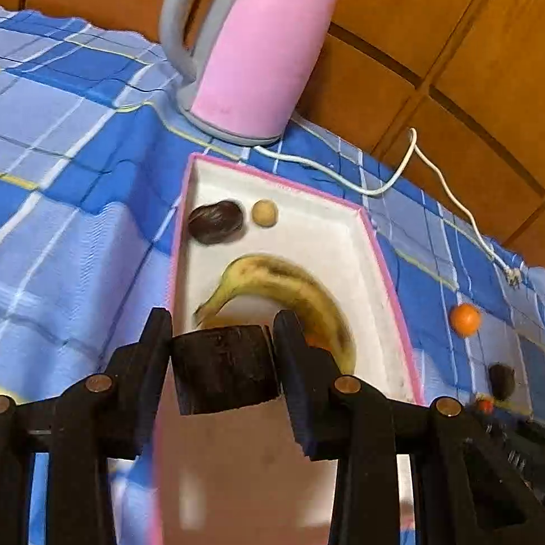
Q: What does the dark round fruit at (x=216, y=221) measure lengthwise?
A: Roughly 4.6 centimetres.
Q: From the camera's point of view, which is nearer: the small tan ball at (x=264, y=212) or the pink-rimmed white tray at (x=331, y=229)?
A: Closer: the small tan ball
